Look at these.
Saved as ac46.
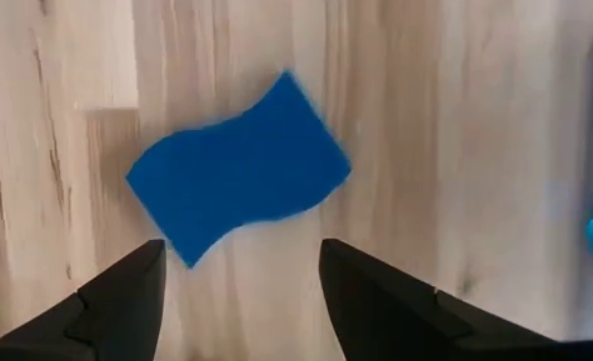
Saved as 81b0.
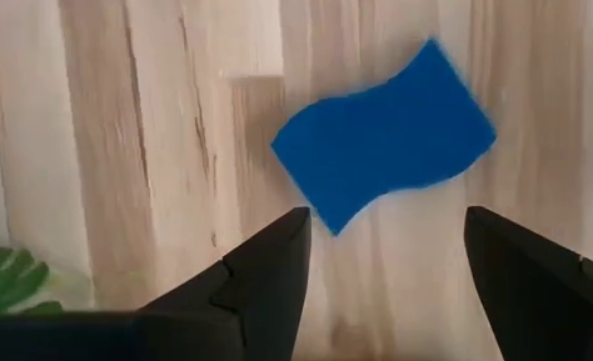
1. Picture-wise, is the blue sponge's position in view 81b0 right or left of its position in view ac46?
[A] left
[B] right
B
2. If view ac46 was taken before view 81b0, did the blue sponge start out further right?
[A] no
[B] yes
A
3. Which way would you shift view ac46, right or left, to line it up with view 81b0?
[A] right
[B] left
A
